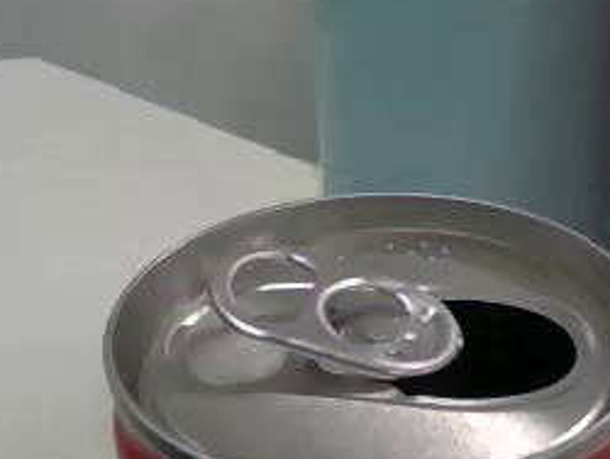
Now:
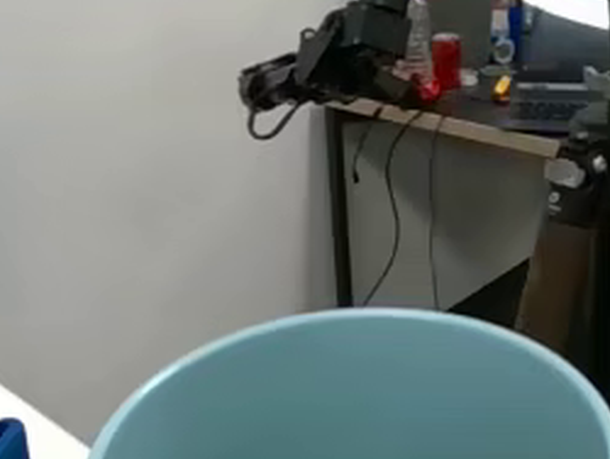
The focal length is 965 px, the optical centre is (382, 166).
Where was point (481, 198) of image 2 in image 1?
hidden
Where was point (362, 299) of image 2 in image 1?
hidden
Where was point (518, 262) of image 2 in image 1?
hidden
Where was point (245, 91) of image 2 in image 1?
out of view
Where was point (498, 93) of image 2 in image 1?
out of view
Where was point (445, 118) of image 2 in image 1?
out of view
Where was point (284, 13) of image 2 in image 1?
out of view
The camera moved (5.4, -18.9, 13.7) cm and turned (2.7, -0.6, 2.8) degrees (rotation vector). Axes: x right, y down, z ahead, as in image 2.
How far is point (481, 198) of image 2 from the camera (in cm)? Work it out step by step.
Same point in image 1: hidden, so can't triangulate
Depth by eye ≈ 238.1 cm
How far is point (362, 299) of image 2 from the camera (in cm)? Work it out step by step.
Same point in image 1: hidden, so can't triangulate
Depth by eye ≈ 210.9 cm
